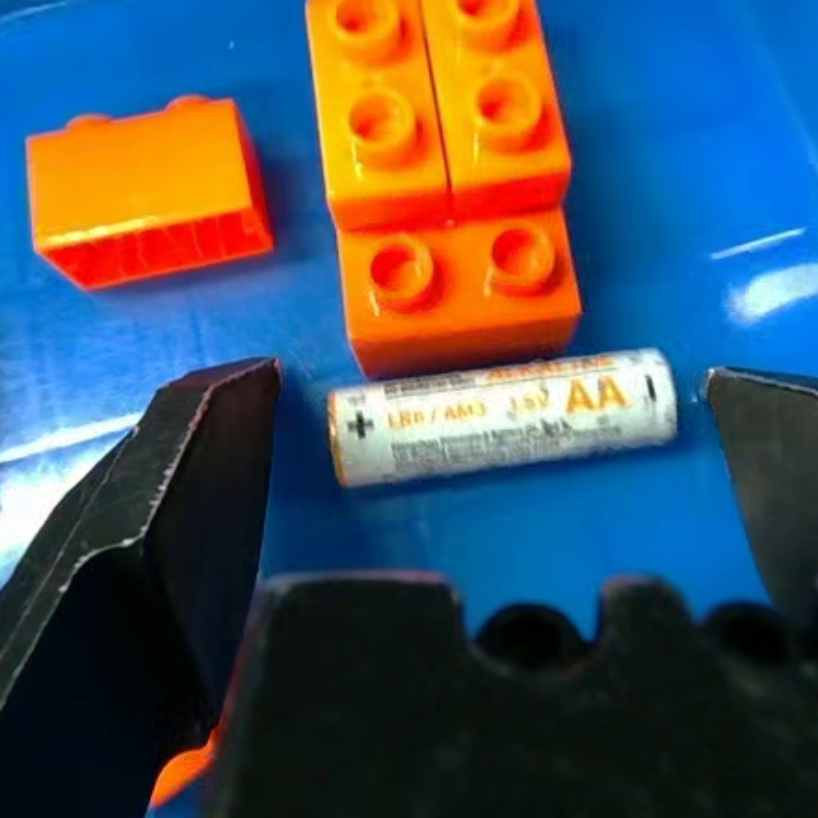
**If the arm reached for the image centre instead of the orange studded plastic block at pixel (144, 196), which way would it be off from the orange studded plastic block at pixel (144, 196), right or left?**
right

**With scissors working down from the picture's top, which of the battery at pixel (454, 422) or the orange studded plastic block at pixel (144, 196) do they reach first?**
the orange studded plastic block

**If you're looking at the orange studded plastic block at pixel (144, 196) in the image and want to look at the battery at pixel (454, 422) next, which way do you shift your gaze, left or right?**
right

